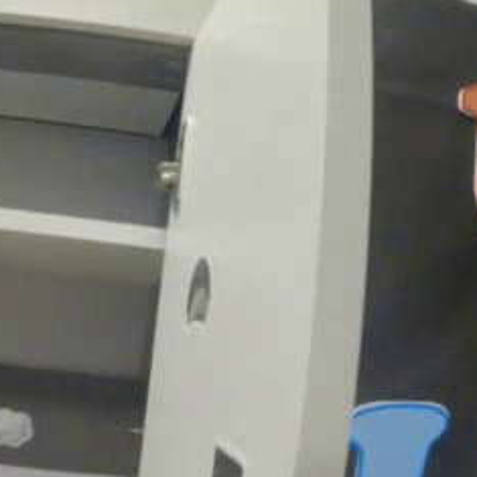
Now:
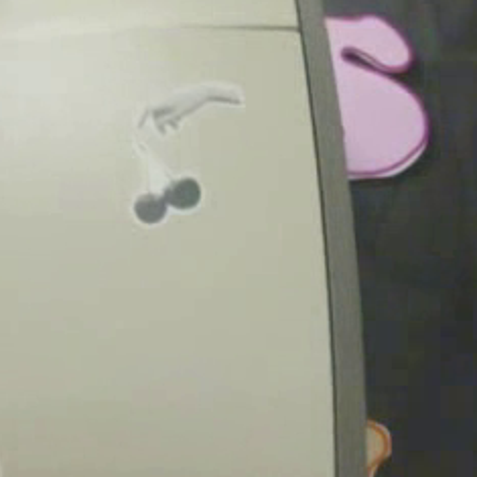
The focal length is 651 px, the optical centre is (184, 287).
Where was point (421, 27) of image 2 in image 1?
hidden
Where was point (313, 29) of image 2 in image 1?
hidden
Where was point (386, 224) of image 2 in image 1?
hidden
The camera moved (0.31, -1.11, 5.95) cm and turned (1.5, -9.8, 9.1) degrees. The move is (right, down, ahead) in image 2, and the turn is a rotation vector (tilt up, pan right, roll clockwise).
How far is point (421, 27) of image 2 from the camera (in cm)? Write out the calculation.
In image 1: hidden, so can't triangulate
Depth by eye ~ 69.1 cm
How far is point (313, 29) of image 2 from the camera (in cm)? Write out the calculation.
In image 1: hidden, so can't triangulate
Depth by eye ~ 36.3 cm
